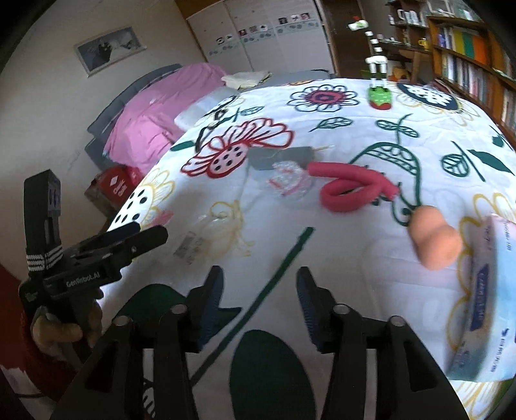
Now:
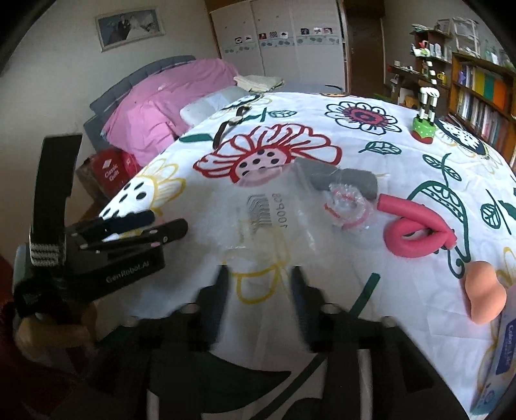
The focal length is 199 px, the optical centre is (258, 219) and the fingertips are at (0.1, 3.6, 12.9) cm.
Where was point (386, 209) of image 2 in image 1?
[315, 173]
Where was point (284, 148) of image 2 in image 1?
[247, 142]
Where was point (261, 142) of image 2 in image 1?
[230, 140]
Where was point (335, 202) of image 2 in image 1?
[280, 176]
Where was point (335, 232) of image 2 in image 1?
[278, 200]
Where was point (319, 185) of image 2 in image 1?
[264, 166]
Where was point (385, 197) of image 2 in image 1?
[313, 163]
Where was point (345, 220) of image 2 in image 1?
[284, 189]
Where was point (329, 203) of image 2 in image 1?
[274, 178]
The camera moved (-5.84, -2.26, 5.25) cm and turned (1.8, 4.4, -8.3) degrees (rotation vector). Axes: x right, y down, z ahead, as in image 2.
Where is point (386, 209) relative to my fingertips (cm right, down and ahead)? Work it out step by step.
Match in image 1: (315, 173)
Lens distortion: too large to triangulate
Estimated depth ~ 14.1 cm
Right of the camera ~ 10.7 cm
Down from the camera ~ -0.8 cm
Offset = (right, down, depth) - fingertips = (10.7, -0.8, 14.1) - (0.1, 3.6, 12.9) = (10.6, -4.4, 1.2) cm
If I closed now, would that point be between the fingertips? no
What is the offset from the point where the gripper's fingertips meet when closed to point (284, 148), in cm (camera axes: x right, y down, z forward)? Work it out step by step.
Match in image 1: (247, 142)
Lens distortion: small
With the camera's turn undone = (247, 142) rotated by (-1.8, -4.4, 8.3) degrees = (243, 147)
Parallax in x = 243 - 284 = -41 px
Pixels from centre = 243 - 258 = -15 px
Depth = (focal length * move right - pixels from centre * move ahead) / parallax = (199 * (-5.84) - (-15) * 5.25) / (-41) = (-1162.16 - (-78.75)) / (-41) = -1083.41 / (-41) = 26.4 cm
Right of the camera ~ 3.6 cm
Down from the camera ~ -9.8 cm
Offset = (right, down, depth) - fingertips = (3.6, -9.8, 26.4) - (0.1, 3.6, 12.9) = (3.5, -13.4, 13.5) cm
If I closed now, would that point be between the fingertips? no
